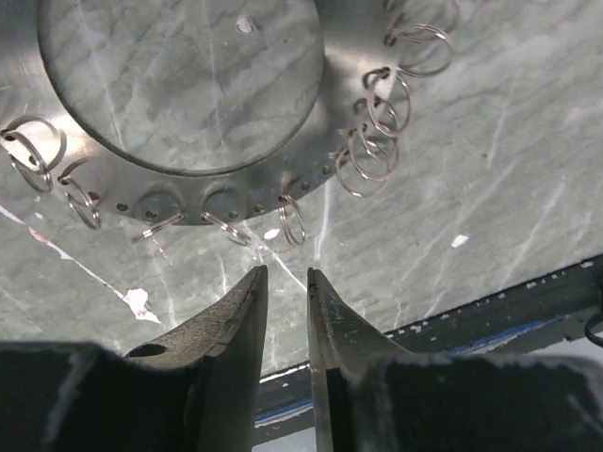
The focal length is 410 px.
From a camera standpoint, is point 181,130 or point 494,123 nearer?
point 181,130

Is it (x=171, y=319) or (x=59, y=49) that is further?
(x=171, y=319)

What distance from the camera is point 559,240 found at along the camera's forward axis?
244mm

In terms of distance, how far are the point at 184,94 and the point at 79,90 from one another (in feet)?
0.108

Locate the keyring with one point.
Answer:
(371,102)

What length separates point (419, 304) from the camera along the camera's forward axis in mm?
266

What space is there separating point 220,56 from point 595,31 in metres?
0.138

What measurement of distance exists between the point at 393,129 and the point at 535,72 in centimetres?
5.9

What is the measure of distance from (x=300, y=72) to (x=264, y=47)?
15 millimetres

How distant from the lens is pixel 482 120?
0.555 ft

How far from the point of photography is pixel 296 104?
0.487 ft

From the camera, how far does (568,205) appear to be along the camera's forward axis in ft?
0.727

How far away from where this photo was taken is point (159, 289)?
0.208 m

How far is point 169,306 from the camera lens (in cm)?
22.0

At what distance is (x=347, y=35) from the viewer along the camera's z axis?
13.4 cm

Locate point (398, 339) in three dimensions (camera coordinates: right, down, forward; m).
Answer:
(0.070, 0.082, 0.293)

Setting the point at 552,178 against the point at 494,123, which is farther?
the point at 552,178

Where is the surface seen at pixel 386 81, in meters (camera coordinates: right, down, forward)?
(0.031, -0.053, 0.148)
